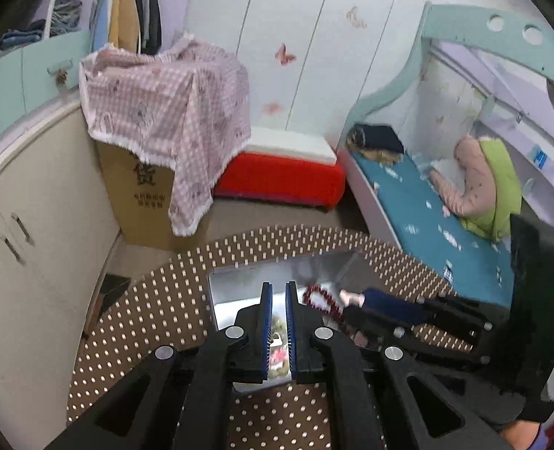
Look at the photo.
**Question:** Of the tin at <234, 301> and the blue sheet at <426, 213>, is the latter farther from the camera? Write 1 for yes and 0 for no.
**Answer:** 1

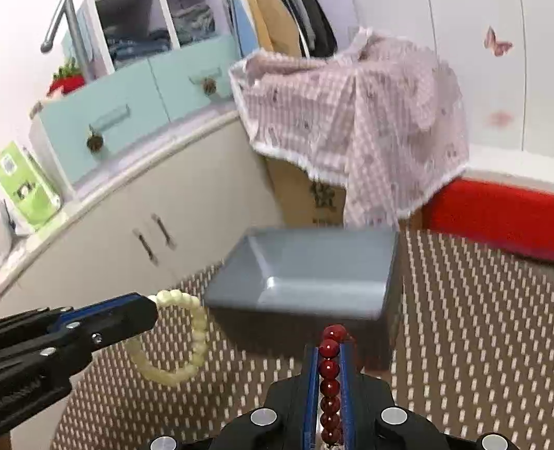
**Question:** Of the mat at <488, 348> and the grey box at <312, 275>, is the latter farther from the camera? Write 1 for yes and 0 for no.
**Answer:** 1

